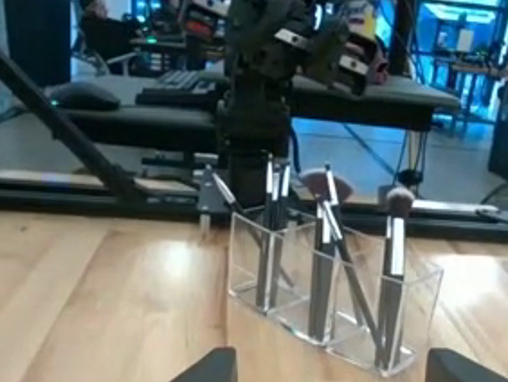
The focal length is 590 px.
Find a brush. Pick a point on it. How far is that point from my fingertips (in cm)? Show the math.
Where the fingertips would meet: pixel (339, 373), depth ≈ 10.9 cm
Brush: pixel (400, 199), depth ≈ 47.9 cm
Forward = object depth - fingertip depth = 47.9 - 10.9 = 37.0 cm
Right of the fingertips ≈ 8.6 cm
Down from the fingertips ≈ -7.9 cm
Distance = √(forward² + right² + down²) = √(37.0² + 8.6² + (-7.9)²) = 38.8 cm
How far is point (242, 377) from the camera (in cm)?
42.6
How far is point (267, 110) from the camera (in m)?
0.646
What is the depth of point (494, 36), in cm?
430.5
